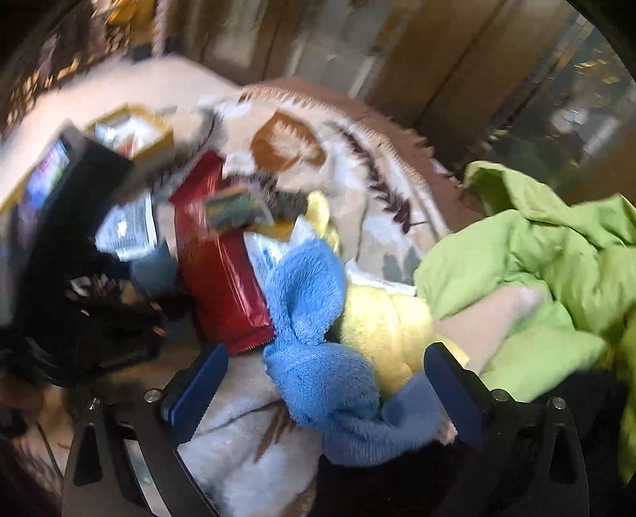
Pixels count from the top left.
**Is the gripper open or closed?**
The gripper is open.

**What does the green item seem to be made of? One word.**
Fabric

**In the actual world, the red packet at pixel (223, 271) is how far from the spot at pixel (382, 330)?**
4.5in

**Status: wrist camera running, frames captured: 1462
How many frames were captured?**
The status reports 1462 frames captured.

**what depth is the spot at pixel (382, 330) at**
6.4in

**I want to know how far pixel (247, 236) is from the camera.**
6.5in

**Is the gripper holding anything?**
No, there is nothing held between the gripper's jaws.

